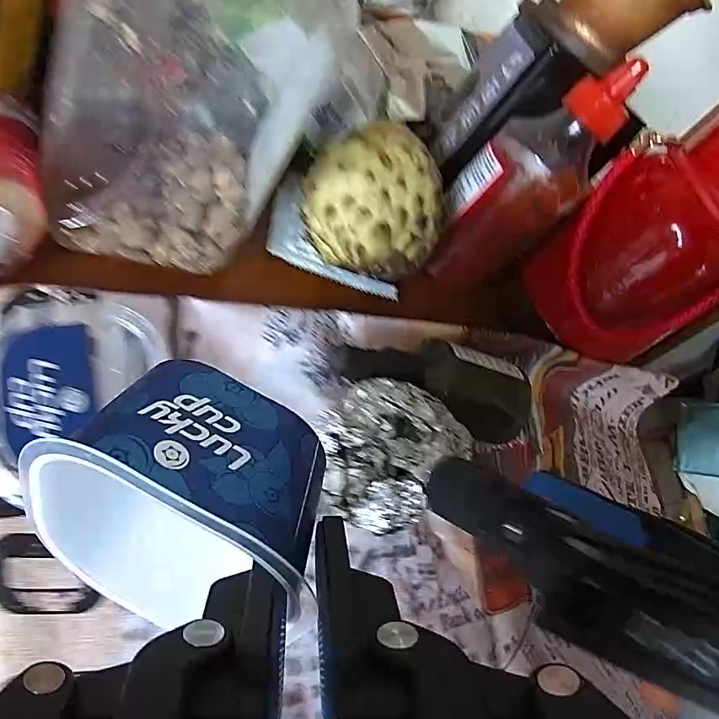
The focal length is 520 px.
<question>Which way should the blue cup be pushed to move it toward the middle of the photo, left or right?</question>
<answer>Right.</answer>
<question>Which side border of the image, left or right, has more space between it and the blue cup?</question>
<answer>Right.</answer>
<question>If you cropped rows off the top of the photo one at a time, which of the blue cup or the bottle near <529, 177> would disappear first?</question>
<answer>The bottle.</answer>
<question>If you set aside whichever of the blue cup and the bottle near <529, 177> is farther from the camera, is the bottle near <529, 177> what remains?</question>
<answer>No.</answer>
